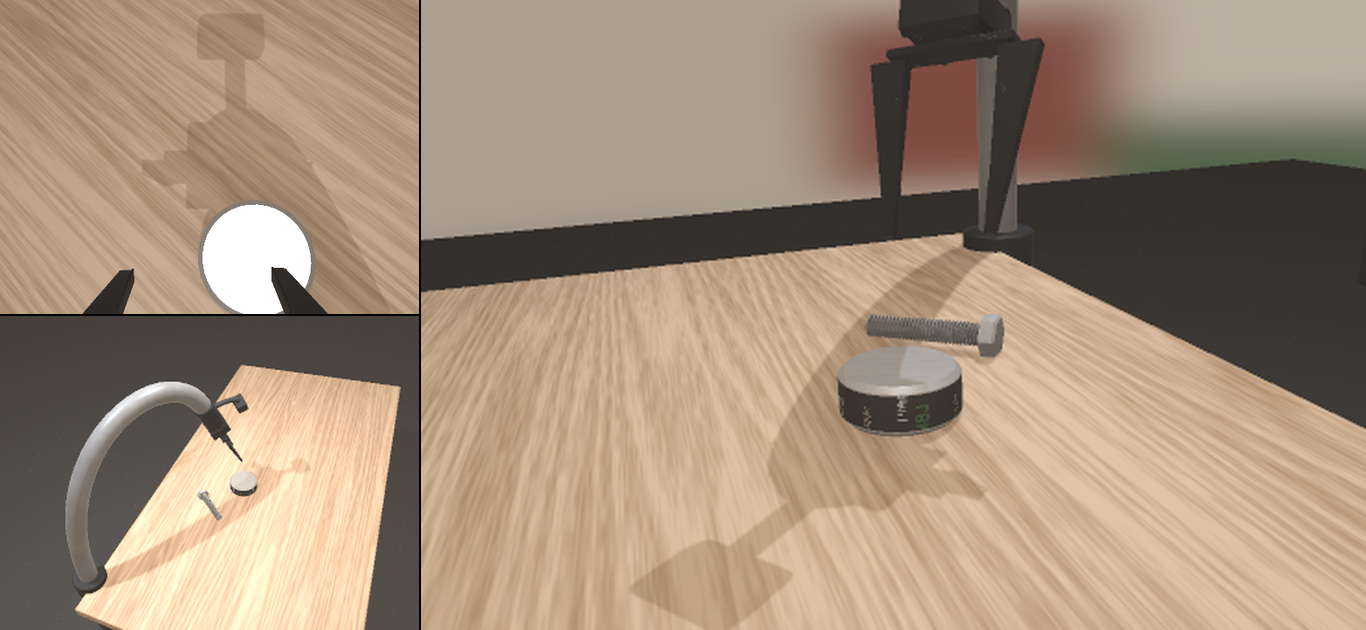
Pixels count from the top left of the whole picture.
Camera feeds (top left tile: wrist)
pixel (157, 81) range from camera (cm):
33
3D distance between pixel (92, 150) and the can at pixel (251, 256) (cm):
17
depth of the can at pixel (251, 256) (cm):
25
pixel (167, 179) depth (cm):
31
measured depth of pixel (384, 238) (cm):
28
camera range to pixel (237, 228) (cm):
26
